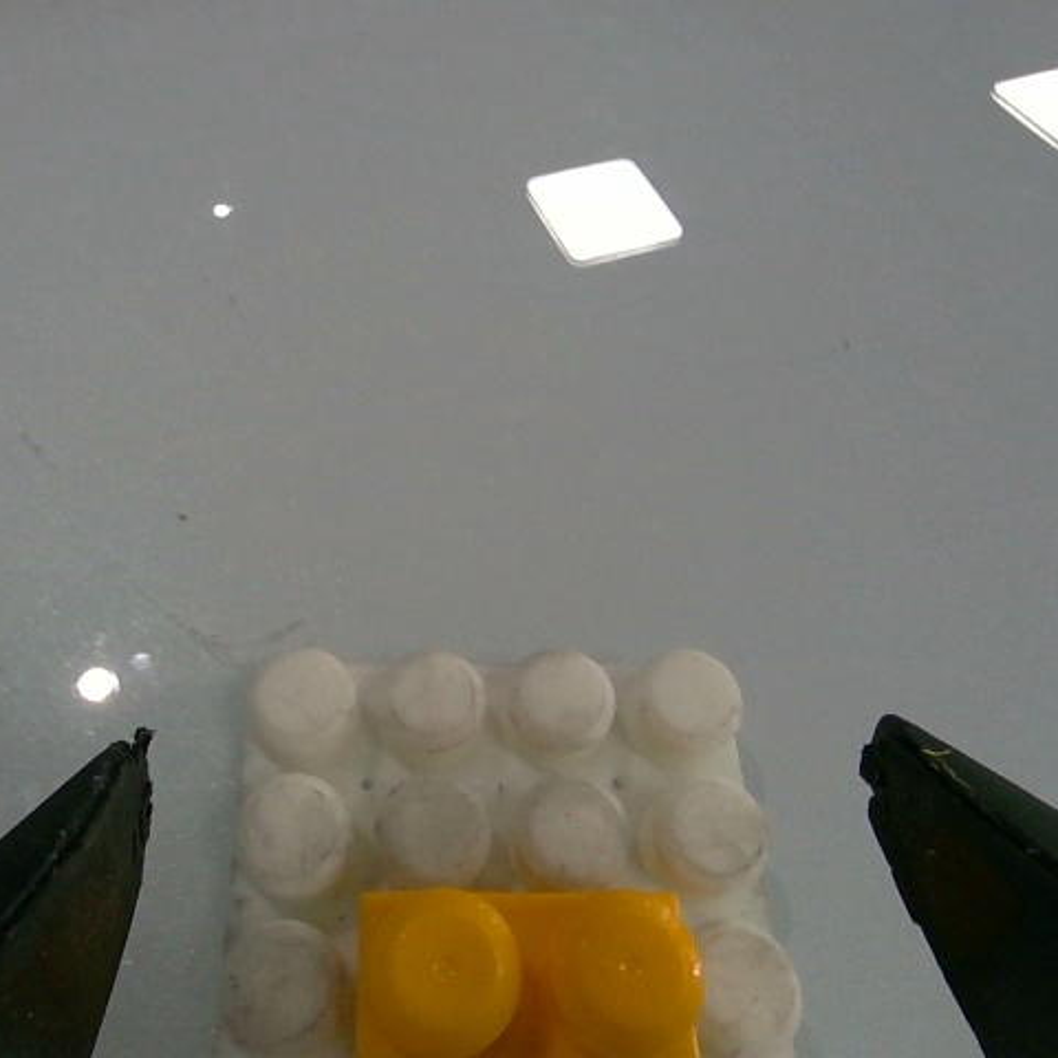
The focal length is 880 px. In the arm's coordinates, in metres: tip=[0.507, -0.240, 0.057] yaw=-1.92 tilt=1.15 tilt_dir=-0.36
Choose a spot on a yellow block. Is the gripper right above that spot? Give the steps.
Yellow block: at (516, 970)
Spot straight below the gripper: (435, 883)
Gap right in the image ≈ 0.014 m
Gap up in the image ≈ -0.014 m
Image right, in the arm's axes = (cos(yaw), sin(yaw)) = (cos(-1.92), sin(-1.92)) = (-0.342, -0.940)
Image up, in the arm's axes = (-sin(yaw), cos(yaw)) = (0.940, -0.342)
Move = gap right * image right + gap up * image up = 0.014 * (-0.342, -0.940) + (-0.014) * (0.940, -0.342) = (-0.018, -0.008) m
Target = tip + move = (0.507, -0.240) + (-0.018, -0.008) = (0.489, -0.248) m
Distance to move = sqrt((-0.018)^2 + (-0.008)^2) = 0.01970 m
Lined up (within 0.02 m)? 0.01970 < 0.02, so yes
